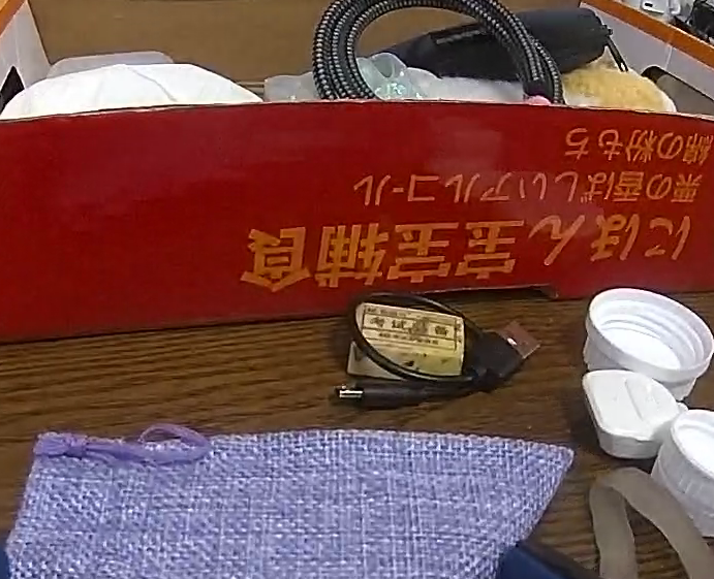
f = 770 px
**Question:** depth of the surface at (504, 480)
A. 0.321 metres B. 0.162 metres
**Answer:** B.

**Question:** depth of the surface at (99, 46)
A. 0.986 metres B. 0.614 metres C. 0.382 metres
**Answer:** C.

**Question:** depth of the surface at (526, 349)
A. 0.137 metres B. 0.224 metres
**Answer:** B.

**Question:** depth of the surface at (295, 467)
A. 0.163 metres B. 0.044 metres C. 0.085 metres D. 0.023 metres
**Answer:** A.

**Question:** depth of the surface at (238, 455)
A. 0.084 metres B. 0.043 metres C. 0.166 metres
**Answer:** C.

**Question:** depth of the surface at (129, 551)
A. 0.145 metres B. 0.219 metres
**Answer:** A.

